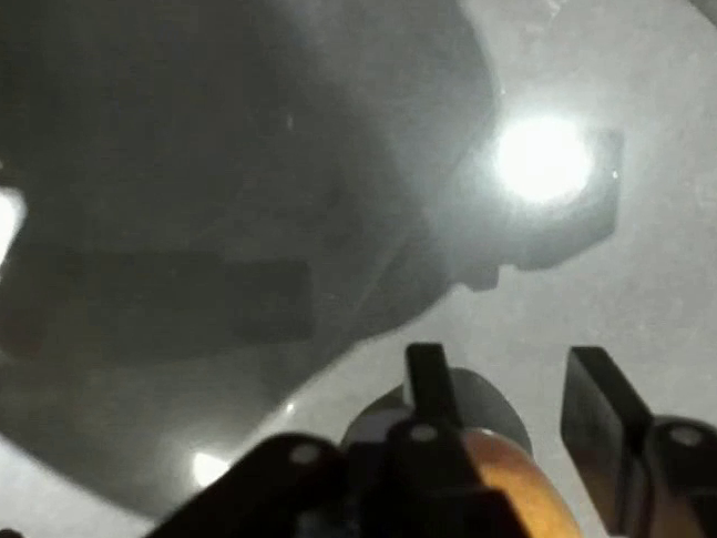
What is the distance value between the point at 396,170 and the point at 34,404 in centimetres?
11.0

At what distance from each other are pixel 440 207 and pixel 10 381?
0.119m

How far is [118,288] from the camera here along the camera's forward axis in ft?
0.662

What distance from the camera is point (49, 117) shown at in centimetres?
19.0

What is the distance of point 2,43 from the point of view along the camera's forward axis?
0.184 metres

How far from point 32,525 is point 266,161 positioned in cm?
11.1

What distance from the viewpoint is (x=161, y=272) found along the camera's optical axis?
0.670ft

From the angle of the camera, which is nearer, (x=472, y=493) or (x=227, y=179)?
(x=472, y=493)

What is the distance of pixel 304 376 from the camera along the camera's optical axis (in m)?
0.221

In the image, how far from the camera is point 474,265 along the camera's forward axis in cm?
23.2

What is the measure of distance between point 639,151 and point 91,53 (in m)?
0.154

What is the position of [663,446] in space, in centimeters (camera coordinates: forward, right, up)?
(12.5, 4.7, -2.8)

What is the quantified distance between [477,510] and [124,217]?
13.1cm

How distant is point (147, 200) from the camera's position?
0.200 metres

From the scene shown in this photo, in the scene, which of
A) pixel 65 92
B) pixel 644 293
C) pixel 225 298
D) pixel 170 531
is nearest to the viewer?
pixel 170 531

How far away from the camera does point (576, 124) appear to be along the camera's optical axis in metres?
0.234

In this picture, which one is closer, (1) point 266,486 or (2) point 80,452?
(1) point 266,486

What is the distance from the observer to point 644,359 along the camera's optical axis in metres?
0.258

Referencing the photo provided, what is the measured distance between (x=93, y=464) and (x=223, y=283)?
57mm

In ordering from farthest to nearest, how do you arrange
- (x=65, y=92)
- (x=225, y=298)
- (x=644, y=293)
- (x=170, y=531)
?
(x=644, y=293) → (x=225, y=298) → (x=65, y=92) → (x=170, y=531)

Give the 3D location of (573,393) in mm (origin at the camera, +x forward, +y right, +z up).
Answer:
(172, 46, -27)

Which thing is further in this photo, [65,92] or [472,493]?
[65,92]

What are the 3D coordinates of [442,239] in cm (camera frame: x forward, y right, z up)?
(22.7, 2.3, 0.8)
